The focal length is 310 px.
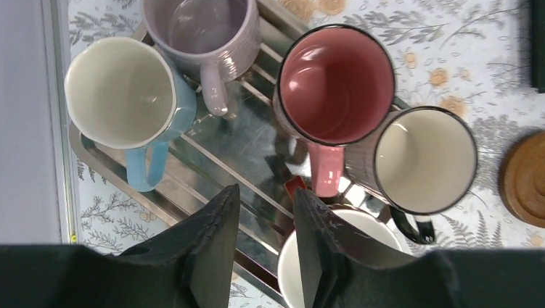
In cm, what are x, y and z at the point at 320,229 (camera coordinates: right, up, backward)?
(1.4, -2.2, -9.1)

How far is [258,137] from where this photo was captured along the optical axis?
34.4 centimetres

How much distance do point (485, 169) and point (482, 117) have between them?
0.191ft

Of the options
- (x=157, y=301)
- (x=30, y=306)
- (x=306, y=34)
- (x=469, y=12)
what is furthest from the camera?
(x=469, y=12)

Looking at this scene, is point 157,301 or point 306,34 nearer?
point 157,301

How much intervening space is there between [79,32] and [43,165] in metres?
0.154

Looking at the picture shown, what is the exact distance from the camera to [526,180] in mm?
344

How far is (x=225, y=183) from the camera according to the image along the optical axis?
34.6cm

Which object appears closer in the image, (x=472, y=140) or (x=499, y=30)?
(x=472, y=140)

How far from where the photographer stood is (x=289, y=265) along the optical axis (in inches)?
10.75

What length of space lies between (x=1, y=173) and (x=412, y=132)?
16.08 inches

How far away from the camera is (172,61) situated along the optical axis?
272mm

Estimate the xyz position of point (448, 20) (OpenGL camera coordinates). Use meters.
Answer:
(0.193, 0.146, -0.341)

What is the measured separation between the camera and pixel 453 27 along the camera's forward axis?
0.341 metres

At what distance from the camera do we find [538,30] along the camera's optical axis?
1.063 feet

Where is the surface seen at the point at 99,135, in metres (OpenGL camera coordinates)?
(-0.129, 0.014, -0.230)

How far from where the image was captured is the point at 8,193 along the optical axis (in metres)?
0.299

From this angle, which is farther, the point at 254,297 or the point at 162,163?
the point at 254,297

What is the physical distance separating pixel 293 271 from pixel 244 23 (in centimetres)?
21.4

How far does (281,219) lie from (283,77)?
17.8 cm

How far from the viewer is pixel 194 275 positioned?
6.0 cm

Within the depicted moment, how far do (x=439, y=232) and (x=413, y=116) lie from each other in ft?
0.525

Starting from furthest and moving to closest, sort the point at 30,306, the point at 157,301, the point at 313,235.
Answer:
the point at 313,235
the point at 157,301
the point at 30,306
